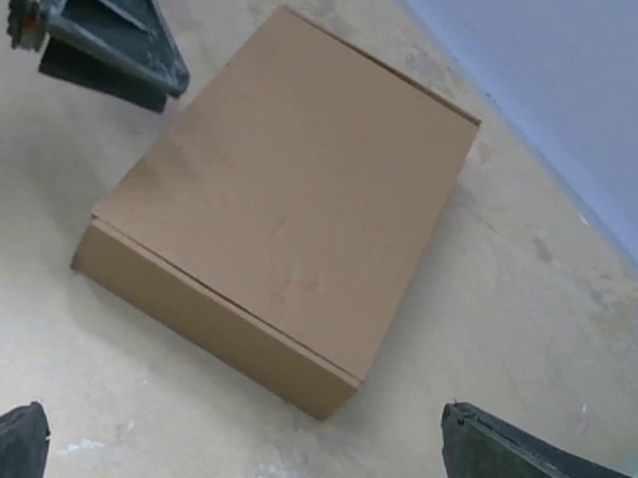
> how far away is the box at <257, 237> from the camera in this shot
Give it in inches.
I'd estimate 16.2 in.
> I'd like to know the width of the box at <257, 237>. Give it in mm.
Close to 180 mm.
